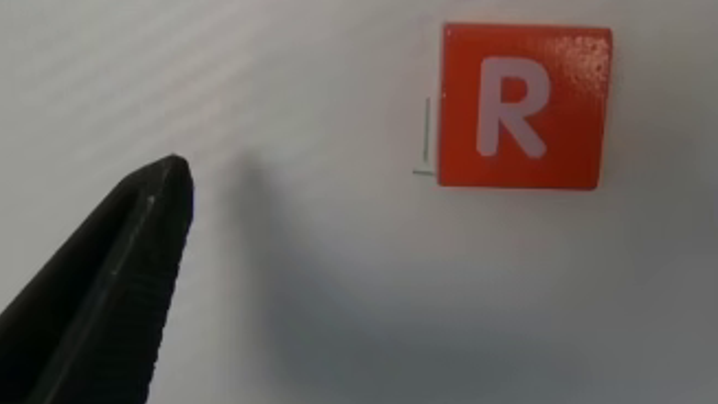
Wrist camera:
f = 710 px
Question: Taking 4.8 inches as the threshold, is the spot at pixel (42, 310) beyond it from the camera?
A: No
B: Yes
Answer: A

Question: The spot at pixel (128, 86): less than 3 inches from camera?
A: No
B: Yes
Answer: A

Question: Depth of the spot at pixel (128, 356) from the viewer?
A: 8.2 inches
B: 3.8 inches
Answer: B

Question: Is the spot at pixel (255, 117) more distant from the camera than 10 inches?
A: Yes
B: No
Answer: B

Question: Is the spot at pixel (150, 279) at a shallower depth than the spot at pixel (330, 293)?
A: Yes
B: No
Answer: A

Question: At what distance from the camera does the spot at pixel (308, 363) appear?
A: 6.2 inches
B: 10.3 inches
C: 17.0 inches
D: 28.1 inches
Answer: A

